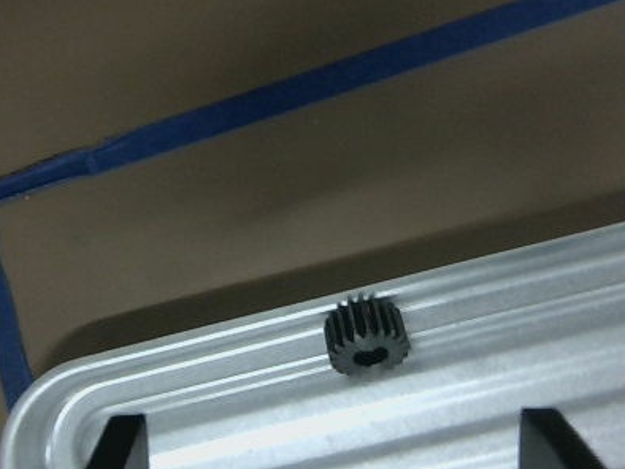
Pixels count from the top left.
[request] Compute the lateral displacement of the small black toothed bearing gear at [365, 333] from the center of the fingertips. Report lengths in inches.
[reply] right: 0.4
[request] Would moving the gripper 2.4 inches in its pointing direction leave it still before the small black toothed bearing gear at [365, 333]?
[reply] Nope
